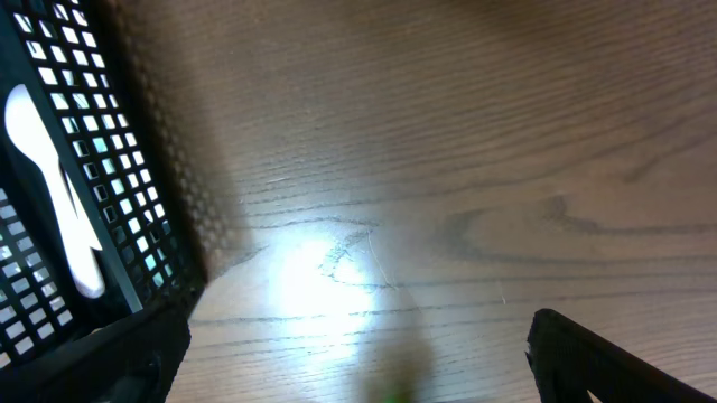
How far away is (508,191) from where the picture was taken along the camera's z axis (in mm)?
252

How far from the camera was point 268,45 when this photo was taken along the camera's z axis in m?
0.23

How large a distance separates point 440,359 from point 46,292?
0.985ft

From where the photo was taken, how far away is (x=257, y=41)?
0.764ft

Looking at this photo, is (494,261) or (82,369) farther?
(494,261)

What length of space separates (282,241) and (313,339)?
0.09m

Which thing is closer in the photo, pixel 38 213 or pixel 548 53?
pixel 548 53

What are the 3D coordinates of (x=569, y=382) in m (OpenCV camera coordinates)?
(0.047, 0.040, 0.080)

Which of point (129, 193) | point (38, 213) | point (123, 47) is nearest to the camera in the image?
point (129, 193)

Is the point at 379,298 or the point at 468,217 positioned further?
the point at 379,298

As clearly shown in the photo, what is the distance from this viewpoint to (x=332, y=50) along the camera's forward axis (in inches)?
9.15

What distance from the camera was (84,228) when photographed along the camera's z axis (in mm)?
262

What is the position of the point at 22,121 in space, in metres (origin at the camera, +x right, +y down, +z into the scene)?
(-0.224, -0.053, 0.243)

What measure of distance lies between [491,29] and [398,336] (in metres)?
0.23

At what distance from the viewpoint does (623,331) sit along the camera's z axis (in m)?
0.28

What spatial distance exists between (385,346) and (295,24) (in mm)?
246

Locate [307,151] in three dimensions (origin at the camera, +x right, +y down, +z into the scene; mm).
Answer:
(-33, -33, 251)

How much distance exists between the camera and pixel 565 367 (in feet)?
0.26

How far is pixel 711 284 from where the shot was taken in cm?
26.3

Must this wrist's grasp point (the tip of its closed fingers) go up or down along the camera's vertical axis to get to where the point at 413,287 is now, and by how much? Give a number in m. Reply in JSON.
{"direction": "down", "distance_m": 0.031}

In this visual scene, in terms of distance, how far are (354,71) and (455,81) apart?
0.07 meters

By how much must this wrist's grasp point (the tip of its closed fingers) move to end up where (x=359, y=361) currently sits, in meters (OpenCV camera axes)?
(0.003, 0.097, 0.202)

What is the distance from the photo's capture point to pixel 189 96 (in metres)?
0.24

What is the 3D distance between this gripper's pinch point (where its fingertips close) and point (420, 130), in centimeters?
17.5

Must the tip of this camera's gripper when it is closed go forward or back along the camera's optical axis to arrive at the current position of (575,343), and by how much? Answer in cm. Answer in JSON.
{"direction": "back", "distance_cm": 1.9}

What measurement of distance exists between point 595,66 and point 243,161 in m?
0.24

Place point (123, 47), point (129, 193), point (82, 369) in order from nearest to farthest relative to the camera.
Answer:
point (82, 369), point (129, 193), point (123, 47)
